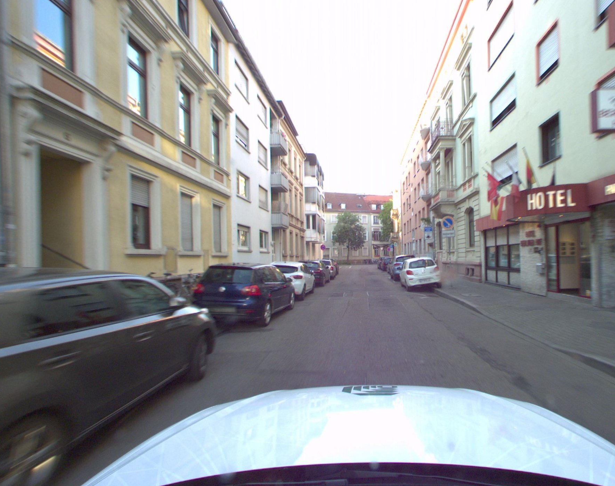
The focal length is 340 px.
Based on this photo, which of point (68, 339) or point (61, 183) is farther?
point (61, 183)

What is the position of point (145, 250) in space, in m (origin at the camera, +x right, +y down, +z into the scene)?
(-4.51, 0.25, 10.68)

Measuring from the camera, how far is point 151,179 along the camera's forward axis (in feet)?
35.9

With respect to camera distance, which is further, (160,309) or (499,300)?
(499,300)

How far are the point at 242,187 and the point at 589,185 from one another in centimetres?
1610

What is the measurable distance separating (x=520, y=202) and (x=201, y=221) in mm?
11074

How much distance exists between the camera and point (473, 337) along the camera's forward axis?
6.00 meters

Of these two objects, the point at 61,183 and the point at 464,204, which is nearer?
the point at 61,183

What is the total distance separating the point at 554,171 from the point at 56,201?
1198 cm

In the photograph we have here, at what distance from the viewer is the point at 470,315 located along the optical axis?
327 inches

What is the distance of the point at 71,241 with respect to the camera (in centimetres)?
880

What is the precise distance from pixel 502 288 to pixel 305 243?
2489 cm

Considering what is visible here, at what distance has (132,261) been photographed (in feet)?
32.5

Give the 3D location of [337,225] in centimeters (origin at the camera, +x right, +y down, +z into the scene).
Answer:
(669, -353, 6937)

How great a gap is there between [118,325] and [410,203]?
38.5 metres

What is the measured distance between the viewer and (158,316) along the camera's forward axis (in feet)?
13.1

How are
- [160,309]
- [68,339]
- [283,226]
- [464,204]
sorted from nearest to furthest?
[68,339]
[160,309]
[464,204]
[283,226]

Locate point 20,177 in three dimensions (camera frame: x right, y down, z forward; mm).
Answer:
(-4982, -1128, 7050)

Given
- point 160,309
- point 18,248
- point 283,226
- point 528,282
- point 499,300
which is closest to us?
point 160,309

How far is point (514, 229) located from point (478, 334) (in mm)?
7971

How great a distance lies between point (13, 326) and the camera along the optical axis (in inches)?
98.1

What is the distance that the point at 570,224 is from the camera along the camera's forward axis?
959 centimetres

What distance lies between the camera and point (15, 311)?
2591 millimetres
